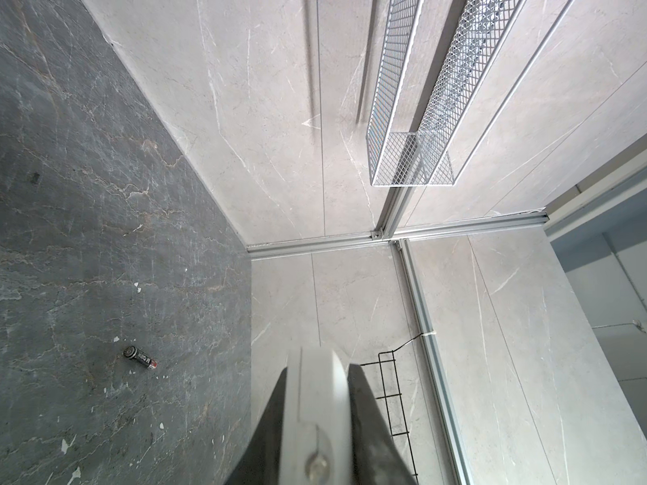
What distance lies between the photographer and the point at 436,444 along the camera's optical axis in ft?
2.221

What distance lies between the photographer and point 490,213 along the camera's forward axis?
844 mm

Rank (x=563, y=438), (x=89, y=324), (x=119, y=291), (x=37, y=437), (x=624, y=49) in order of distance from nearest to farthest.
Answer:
(x=37, y=437) → (x=89, y=324) → (x=119, y=291) → (x=624, y=49) → (x=563, y=438)

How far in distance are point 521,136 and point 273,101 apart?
0.489 m

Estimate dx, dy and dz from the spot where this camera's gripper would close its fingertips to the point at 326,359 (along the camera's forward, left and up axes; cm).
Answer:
(-2.2, -0.2, 1.7)

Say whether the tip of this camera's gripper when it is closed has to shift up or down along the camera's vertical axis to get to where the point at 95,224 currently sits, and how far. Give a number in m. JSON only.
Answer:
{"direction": "up", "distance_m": 0.062}

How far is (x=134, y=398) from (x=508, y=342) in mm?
855

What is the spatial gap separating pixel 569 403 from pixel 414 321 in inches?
15.95

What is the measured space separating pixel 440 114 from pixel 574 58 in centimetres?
20.0

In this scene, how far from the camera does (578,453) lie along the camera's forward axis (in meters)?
0.665

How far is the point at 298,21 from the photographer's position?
307 millimetres

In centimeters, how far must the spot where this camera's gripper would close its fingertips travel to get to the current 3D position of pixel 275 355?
71.8

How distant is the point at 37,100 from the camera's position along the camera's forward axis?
0.193 meters

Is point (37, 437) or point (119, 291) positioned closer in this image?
point (37, 437)

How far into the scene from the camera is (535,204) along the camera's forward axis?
2.687 ft

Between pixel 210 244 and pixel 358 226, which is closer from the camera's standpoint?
pixel 210 244

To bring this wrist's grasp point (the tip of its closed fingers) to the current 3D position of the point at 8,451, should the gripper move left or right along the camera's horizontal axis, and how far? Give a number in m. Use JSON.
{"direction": "left", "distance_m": 0.183}

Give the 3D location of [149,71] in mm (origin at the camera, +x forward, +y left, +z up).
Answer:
(329, 218, 200)

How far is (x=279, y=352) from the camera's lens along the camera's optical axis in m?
0.762

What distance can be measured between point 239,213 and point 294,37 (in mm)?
414

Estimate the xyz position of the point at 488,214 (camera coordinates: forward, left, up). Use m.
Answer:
(0.849, -0.519, 0.083)

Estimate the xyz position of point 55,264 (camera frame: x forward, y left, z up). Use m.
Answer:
(0.198, 0.196, -0.015)

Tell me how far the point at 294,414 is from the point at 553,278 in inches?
40.53

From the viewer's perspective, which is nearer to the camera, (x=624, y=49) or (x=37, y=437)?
(x=37, y=437)

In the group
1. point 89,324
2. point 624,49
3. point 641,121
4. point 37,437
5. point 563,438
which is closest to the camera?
point 37,437

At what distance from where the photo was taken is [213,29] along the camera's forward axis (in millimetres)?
303

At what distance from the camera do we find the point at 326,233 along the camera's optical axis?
0.828 metres
